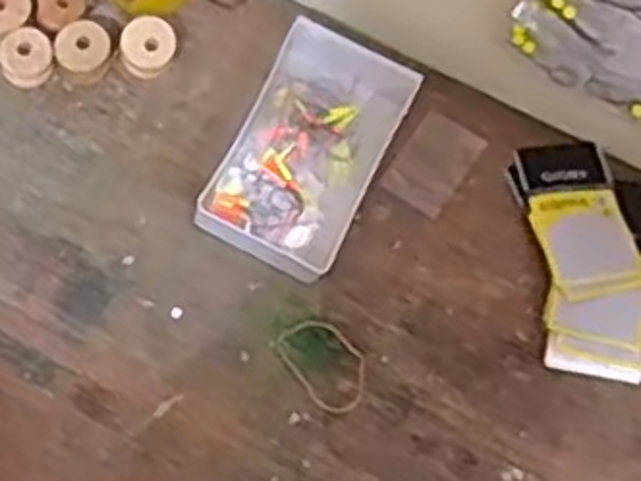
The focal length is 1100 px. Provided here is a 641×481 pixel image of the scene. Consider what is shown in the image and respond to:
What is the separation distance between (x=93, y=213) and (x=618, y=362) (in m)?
0.309

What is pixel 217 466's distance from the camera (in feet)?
2.064

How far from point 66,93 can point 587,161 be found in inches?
12.57

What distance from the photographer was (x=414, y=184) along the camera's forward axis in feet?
2.259

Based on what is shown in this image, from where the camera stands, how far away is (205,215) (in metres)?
0.645

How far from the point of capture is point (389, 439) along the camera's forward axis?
653mm

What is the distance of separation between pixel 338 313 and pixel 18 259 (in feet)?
0.627

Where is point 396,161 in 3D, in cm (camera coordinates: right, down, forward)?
(4.5, -4.9, 69.1)

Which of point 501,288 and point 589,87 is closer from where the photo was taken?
point 589,87

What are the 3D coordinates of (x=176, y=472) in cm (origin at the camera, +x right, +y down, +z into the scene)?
(-8.1, 13.1, 62.3)

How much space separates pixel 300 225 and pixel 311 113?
0.222 ft

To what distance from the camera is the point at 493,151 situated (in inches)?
27.69

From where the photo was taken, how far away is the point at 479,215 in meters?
0.698

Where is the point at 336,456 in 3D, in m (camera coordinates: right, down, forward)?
(0.007, 0.123, 0.646)

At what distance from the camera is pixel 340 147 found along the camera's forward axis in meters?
0.676

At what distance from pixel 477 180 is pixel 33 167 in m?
0.271

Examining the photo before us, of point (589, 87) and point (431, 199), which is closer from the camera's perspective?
point (589, 87)

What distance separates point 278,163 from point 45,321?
167 millimetres

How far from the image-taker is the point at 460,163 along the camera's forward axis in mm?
698

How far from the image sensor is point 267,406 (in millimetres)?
644
